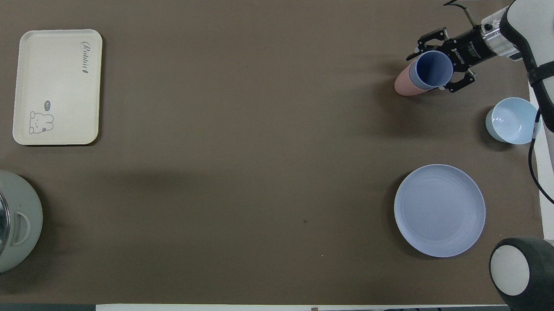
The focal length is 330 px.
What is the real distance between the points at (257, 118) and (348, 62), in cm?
28.6
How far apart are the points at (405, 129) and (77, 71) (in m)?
0.869
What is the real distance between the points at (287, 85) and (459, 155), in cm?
47.5
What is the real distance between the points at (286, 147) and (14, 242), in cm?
65.0
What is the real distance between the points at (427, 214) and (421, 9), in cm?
54.2
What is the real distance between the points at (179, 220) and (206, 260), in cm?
11.9
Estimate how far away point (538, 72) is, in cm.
49.4
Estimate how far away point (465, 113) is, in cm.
86.8
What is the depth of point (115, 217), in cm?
83.5
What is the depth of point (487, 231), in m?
0.828
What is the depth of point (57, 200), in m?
0.839
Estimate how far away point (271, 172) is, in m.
0.850
